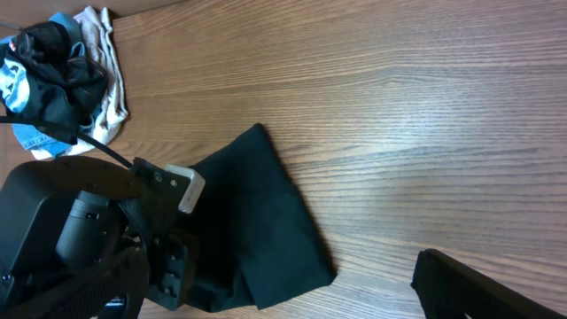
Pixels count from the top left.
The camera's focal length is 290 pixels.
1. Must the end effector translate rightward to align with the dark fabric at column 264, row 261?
no
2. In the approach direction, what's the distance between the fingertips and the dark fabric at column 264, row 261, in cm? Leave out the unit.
24.7
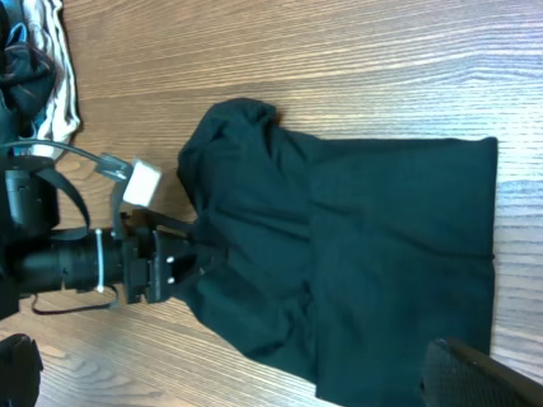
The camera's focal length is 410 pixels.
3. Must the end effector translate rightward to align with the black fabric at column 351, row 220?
yes
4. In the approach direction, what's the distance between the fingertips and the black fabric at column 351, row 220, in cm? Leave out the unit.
27.5
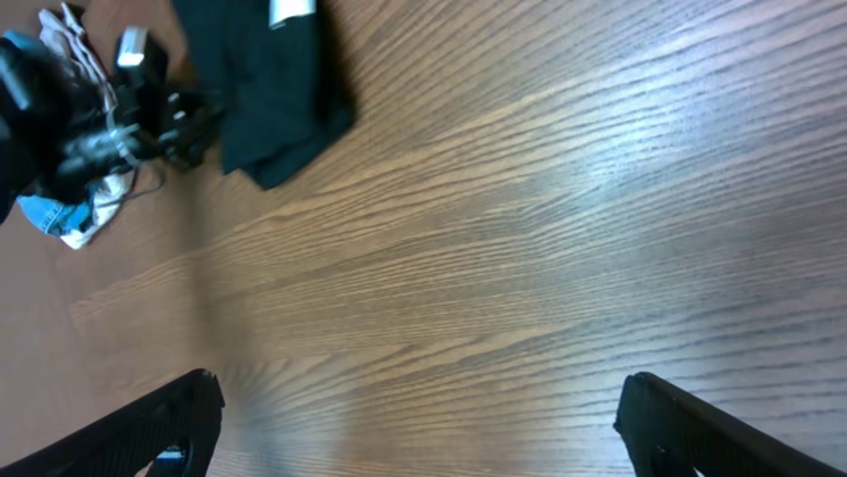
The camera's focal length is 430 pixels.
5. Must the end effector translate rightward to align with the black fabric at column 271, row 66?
no
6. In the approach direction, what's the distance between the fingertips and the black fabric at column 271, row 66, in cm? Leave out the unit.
34.8
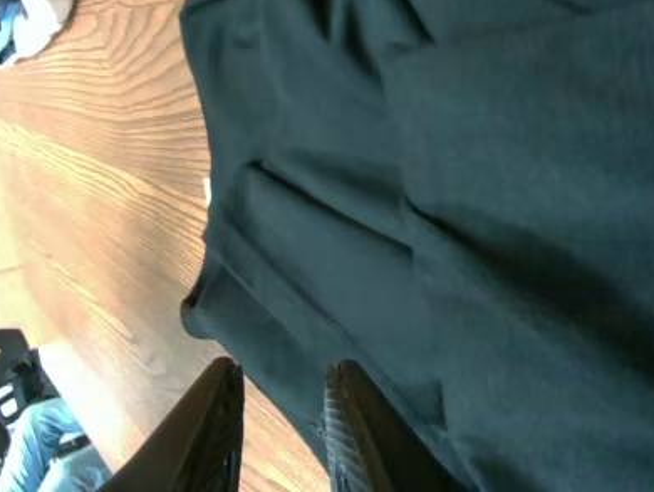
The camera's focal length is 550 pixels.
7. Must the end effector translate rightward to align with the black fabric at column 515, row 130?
yes
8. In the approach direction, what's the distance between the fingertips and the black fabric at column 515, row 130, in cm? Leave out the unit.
8.2
